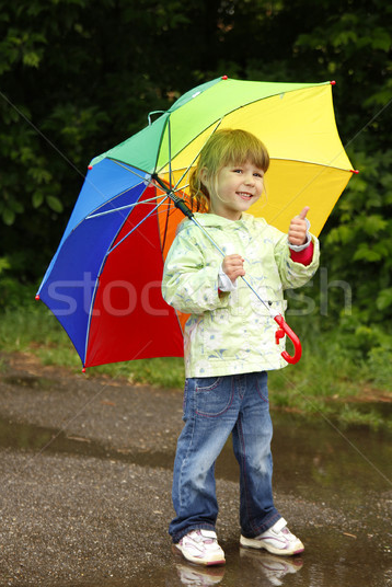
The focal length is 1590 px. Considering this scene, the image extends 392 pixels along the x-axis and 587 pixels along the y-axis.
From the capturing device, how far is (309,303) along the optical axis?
1423cm

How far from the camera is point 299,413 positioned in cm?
1061

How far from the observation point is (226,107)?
5.90m

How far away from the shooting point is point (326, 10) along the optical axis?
15076mm

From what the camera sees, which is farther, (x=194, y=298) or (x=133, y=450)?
(x=133, y=450)

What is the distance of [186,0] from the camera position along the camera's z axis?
1614 centimetres

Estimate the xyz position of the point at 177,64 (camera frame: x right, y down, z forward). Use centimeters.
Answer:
(-19, -237, 1650)

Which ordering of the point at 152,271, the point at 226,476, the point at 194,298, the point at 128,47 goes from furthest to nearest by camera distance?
the point at 128,47 → the point at 226,476 → the point at 152,271 → the point at 194,298

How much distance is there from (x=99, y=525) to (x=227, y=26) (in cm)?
1164

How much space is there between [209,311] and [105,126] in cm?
1048

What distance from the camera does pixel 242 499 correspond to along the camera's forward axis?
6.31 metres

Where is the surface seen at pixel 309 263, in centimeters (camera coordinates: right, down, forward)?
(42, -11, 585)

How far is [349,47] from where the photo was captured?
45.0 feet

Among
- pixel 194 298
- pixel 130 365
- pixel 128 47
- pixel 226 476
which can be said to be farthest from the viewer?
pixel 128 47

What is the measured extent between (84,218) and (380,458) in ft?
11.2

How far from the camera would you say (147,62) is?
52.3 feet

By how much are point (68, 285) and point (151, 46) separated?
1008 cm

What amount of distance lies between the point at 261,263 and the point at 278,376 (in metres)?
5.80

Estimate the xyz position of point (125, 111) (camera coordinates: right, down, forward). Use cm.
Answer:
(-68, -176, 1539)

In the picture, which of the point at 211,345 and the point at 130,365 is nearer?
the point at 211,345

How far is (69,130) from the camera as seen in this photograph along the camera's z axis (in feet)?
48.3

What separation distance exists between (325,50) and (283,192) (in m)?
8.34

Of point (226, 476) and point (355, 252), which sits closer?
point (226, 476)
